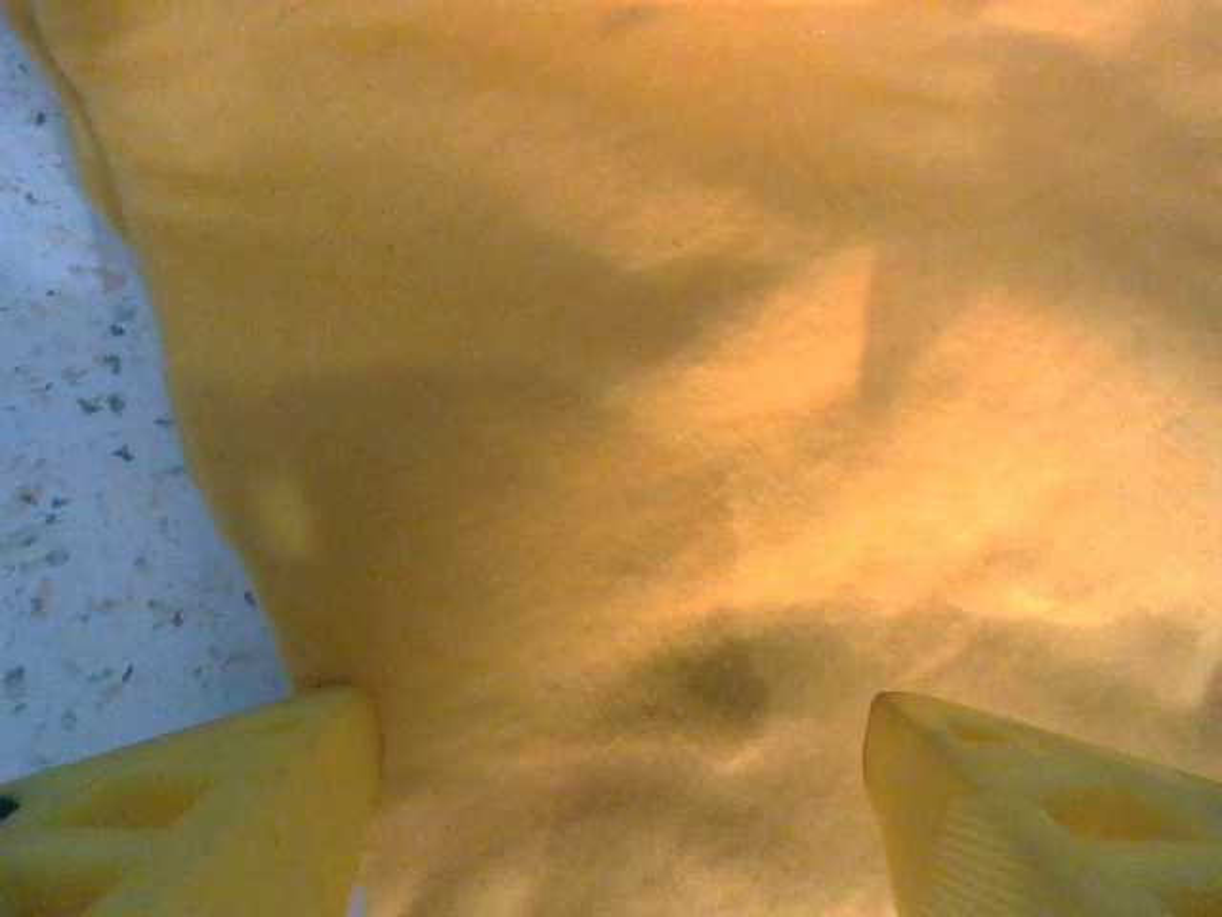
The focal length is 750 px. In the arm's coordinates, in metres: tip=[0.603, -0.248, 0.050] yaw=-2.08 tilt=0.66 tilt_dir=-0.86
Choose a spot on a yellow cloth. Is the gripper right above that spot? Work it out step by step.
Yellow cloth: at (673, 377)
Going straight down, the gripper lands at: (594, 708)
Gap right in the image: about 0.012 m
Gap up in the image: about 0.050 m
Image right, in the arm's axes = (cos(yaw), sin(yaw)) = (cos(-2.08), sin(-2.08)) = (-0.487, -0.873)
Image up, in the arm's axes = (-sin(yaw), cos(yaw)) = (0.873, -0.487)
Move = gap right * image right + gap up * image up = 0.012 * (-0.487, -0.873) + 0.050 * (0.873, -0.487) = (0.038, -0.035) m
New position = tip + move = (0.603, -0.248) + (0.038, -0.035) = (0.641, -0.283) m
Distance to move = sqrt(0.038^2 + (-0.035)^2) = 0.052 m
Lined up (within 0.02 m)? 0.052 >= 0.02, so no
